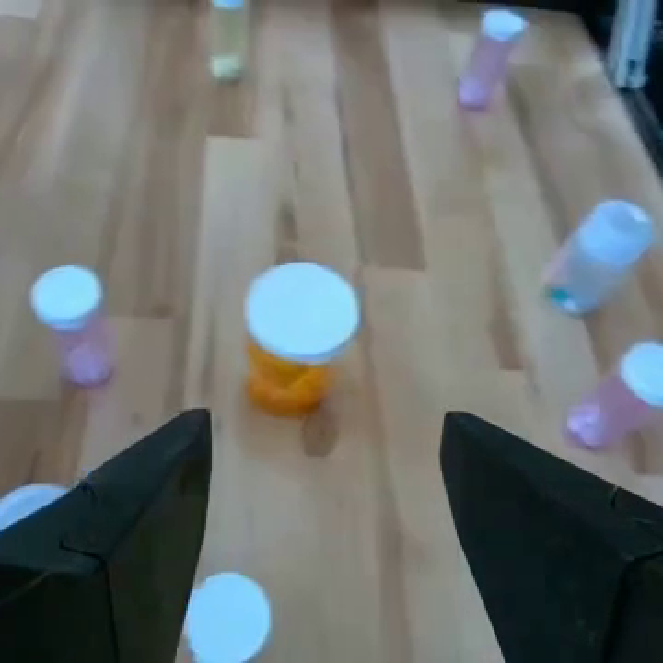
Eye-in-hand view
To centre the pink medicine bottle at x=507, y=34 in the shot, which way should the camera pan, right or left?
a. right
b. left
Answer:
a
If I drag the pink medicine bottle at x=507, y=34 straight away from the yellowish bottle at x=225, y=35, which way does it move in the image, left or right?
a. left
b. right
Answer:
b
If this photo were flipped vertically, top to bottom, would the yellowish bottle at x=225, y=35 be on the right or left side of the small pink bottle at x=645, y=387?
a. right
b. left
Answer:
b
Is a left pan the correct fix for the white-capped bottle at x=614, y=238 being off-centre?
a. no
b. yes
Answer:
a
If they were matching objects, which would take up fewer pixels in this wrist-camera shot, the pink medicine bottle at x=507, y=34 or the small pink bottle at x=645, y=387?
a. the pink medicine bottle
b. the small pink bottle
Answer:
a
